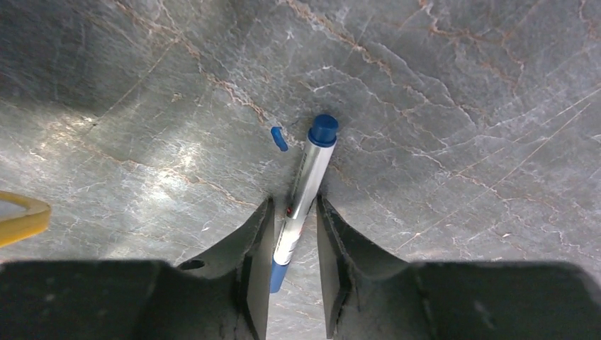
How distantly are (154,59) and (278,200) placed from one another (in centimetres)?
8.1

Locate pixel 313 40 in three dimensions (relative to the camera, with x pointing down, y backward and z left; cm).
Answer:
(-3.9, -9.1, -0.4)

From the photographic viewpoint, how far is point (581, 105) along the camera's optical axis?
11.0cm

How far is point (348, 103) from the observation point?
107mm

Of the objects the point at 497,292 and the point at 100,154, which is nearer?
the point at 497,292

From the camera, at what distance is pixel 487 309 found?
0.101ft

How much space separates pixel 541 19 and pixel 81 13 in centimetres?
13.0

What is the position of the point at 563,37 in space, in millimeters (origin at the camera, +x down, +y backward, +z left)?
(-40, -92, -80)

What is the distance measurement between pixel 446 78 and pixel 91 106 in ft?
0.40

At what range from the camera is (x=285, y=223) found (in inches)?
5.90

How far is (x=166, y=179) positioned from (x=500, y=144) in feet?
0.46

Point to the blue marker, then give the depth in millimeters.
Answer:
[305,184], 128 millimeters

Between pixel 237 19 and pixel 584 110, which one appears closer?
pixel 237 19

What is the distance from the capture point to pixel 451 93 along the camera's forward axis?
10.5 centimetres

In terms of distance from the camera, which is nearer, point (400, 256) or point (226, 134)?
point (226, 134)

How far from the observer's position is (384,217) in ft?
0.53

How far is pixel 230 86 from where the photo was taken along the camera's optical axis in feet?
0.33

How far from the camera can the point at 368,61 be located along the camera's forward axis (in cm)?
9.6
